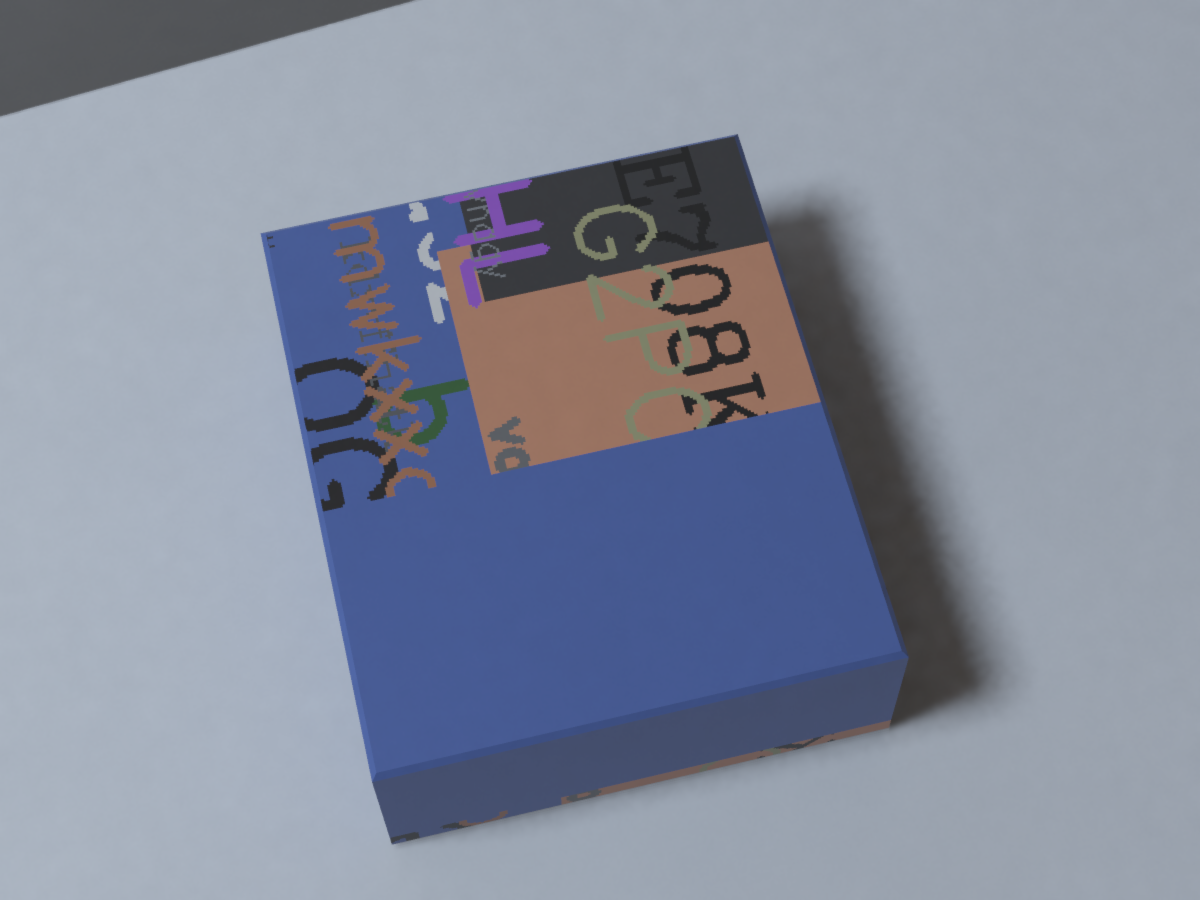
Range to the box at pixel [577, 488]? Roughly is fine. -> 0.30 m
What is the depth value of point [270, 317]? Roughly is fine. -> 0.35 m
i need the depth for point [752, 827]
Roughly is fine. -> 0.31 m
